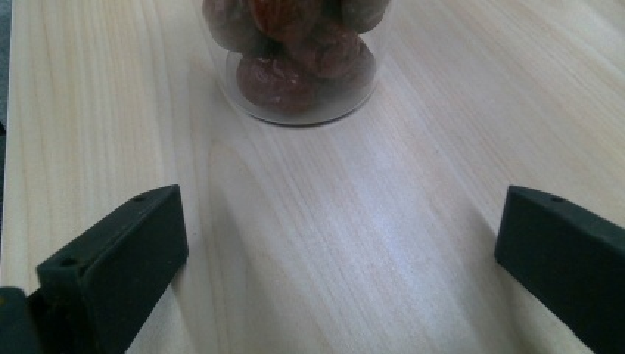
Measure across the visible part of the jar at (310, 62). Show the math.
Real span ≈ 6.6 cm
Endpoints: (214, 62), (381, 62)
Span in pixels = 381 − 214 = 167 px
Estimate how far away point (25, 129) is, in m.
0.117
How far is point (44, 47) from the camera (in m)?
0.136
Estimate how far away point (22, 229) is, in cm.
10.0
